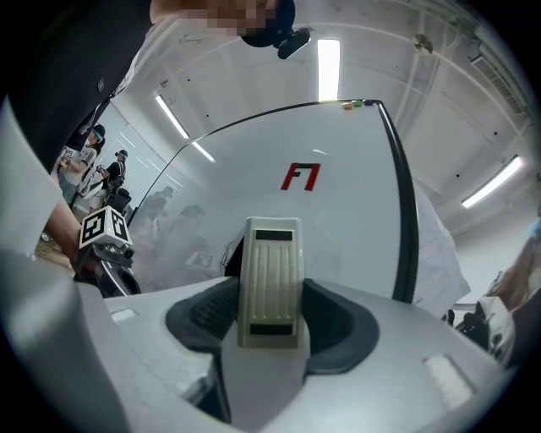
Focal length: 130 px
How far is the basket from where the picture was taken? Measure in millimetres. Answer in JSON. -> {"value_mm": null}
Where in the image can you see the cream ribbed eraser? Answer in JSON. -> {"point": [270, 282]}
